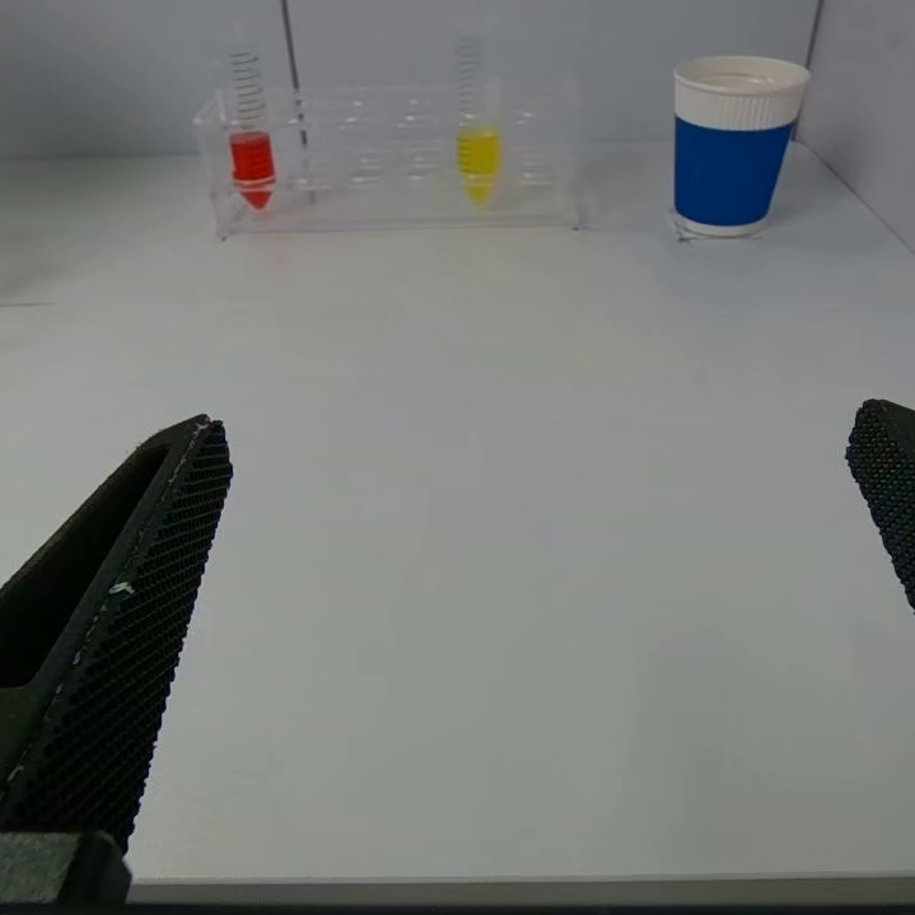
I'm wondering whether the blue paper cup located at 738,93 is less wide than 5.1 inches. Return a boolean.

True

How long is the blue paper cup located at 738,93 from one end to the other? In inches, please. A rough figure will do.

4 inches

From this vantage point, how far off is the blue paper cup located at 738,93? In inches, please. A rough figure will do.

18 inches

